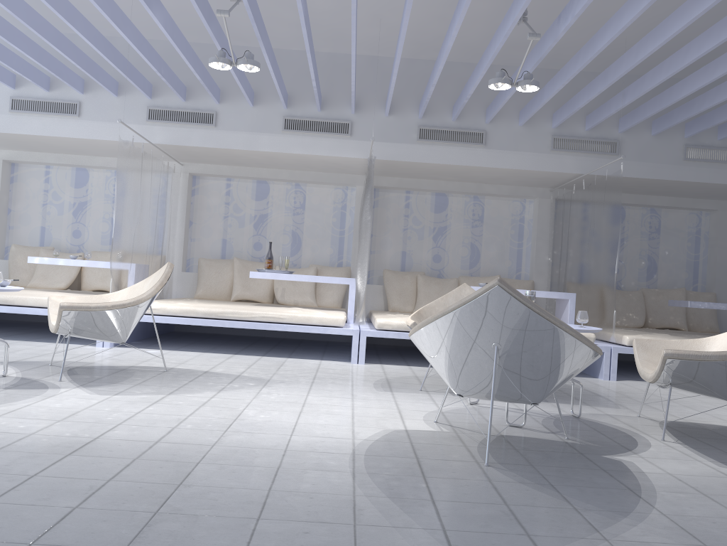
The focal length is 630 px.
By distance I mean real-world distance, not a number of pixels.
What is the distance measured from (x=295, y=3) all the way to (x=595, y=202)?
334 centimetres

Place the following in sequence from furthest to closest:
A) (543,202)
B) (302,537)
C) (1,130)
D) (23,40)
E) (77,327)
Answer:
(543,202) → (1,130) → (23,40) → (77,327) → (302,537)

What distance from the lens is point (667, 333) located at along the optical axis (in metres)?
6.36

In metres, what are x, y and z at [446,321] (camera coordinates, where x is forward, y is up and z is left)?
(2.72, -0.21, -0.36)

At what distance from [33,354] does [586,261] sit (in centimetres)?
496

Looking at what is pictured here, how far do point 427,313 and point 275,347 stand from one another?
221cm

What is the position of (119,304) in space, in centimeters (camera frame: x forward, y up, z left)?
(379, -19, 147)

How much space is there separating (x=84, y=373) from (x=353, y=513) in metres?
2.79

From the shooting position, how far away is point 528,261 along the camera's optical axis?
7.75 metres

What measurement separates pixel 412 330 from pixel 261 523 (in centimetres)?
134

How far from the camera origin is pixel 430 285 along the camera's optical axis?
290 inches

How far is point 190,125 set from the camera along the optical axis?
21.4 feet

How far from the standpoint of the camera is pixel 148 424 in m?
2.82

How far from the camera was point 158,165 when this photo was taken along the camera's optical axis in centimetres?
663

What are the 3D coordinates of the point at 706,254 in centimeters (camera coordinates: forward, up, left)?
(780, 23, -424)

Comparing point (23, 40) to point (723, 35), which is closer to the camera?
point (723, 35)

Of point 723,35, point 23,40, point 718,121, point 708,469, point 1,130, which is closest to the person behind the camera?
point 708,469

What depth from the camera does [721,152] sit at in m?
6.60

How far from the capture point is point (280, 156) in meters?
6.75

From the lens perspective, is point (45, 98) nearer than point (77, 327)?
No

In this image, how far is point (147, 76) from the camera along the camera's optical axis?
21.4 ft

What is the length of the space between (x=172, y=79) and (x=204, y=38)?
699mm

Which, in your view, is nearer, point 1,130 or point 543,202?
point 1,130
